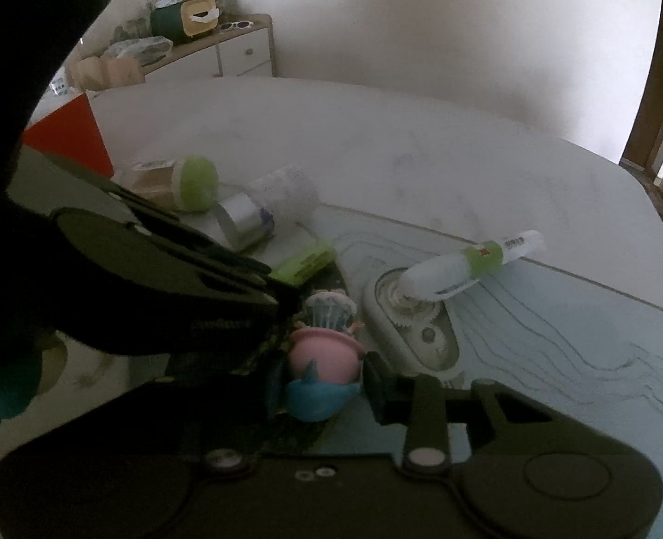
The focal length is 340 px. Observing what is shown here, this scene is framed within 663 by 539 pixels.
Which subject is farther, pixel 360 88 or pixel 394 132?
pixel 360 88

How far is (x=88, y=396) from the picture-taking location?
0.527 ft

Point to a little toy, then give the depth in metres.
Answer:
[325,360], 0.132 metres

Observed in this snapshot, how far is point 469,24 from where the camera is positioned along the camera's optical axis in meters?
0.779

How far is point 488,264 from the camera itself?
0.635 ft

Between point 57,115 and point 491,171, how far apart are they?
1.441ft

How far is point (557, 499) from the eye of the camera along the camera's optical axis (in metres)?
0.038

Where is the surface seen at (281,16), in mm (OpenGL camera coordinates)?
(-171, 887, -964)

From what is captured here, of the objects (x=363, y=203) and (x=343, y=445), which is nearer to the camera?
(x=343, y=445)

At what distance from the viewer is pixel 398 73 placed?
3.259 ft

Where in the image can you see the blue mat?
(566, 342)

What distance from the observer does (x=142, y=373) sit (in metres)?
0.174

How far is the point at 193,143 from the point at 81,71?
0.715m

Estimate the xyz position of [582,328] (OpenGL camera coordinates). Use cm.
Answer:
(16.9, -3.8, -18.5)

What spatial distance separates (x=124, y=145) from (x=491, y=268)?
1.502 ft

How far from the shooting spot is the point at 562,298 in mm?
203

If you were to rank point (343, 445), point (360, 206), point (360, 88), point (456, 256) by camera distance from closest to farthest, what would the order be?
1. point (343, 445)
2. point (456, 256)
3. point (360, 206)
4. point (360, 88)

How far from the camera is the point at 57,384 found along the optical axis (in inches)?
6.45

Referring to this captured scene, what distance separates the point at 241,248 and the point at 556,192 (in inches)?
11.82
